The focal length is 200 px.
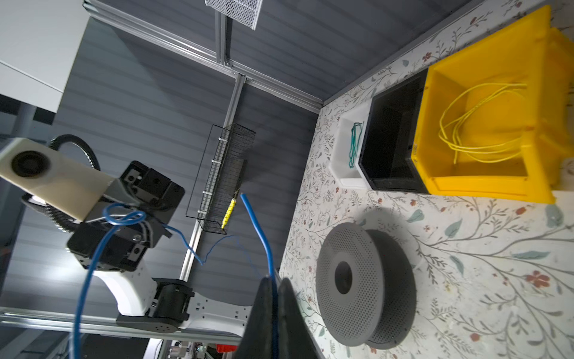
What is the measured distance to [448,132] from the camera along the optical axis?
0.308m

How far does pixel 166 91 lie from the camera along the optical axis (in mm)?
790

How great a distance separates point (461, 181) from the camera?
0.859ft

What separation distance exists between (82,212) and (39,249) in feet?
2.717

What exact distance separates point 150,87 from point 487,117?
95.8 cm

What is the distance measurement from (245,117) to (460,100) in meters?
0.714

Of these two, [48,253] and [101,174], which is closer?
[101,174]

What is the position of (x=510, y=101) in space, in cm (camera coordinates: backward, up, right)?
(-26.6, 9.1, 30.9)

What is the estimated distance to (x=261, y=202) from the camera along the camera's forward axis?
0.900 meters

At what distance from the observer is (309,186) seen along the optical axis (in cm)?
79.9

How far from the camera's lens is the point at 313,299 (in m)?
0.581

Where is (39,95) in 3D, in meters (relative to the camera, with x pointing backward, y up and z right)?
(-1.812, 0.674, -2.147)

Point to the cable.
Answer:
(263, 239)

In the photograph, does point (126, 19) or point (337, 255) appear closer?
point (337, 255)

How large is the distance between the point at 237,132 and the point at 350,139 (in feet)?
1.586

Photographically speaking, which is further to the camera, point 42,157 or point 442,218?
point 442,218

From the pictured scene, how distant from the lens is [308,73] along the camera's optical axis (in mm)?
763

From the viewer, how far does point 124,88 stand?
754 mm
